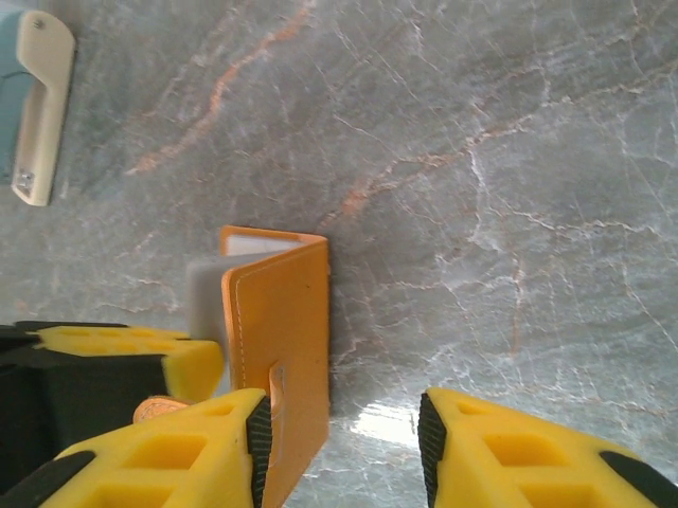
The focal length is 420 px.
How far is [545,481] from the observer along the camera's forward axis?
5.7 cm

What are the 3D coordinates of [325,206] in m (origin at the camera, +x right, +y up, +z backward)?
(-0.009, 0.023, -0.218)

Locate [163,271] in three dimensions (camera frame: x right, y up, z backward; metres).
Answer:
(-0.125, -0.015, -0.287)

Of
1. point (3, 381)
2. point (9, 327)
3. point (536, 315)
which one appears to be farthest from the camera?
point (536, 315)

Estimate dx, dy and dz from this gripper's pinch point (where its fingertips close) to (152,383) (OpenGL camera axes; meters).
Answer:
(-0.063, -0.008, -0.041)

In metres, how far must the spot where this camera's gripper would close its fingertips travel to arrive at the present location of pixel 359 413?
0.136

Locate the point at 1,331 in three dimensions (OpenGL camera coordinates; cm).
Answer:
(-11.5, -2.7, -13.8)

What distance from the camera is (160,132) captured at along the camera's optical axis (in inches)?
10.88

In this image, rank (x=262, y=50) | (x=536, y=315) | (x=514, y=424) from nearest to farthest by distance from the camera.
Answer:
(x=514, y=424)
(x=536, y=315)
(x=262, y=50)

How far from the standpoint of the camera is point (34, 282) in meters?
0.381

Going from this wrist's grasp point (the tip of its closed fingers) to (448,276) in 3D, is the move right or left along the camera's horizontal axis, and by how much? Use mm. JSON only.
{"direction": "right", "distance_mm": 48}

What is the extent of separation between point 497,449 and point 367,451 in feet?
0.547

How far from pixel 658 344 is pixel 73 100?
1.319 ft

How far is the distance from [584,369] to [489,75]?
127 mm

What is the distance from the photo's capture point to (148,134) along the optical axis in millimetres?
283

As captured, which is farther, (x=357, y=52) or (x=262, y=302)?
(x=357, y=52)

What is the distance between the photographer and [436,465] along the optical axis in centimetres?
7.8

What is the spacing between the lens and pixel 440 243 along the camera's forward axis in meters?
0.190

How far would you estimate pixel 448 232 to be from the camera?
18.7 cm

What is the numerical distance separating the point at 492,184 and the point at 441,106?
1.65 inches

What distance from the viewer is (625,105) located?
0.151m

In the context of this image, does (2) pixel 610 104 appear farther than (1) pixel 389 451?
No

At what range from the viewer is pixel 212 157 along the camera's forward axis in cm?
25.5

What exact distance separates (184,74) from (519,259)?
0.744 feet

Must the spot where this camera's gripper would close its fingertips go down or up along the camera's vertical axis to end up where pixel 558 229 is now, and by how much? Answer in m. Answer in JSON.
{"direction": "up", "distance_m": 0.044}

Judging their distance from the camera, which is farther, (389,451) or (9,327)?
(389,451)

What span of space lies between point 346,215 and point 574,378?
0.124m
